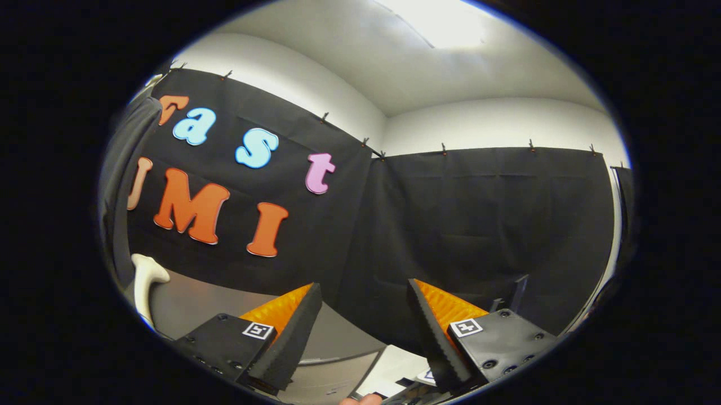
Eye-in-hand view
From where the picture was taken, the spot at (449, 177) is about 109.7 cm away.
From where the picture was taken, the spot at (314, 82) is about 160.9 cm away.
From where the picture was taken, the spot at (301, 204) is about 110.4 cm away.
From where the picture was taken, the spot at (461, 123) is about 163.5 cm away.
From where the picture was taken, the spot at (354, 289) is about 120.1 cm away.
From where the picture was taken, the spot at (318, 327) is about 35.6 cm away.
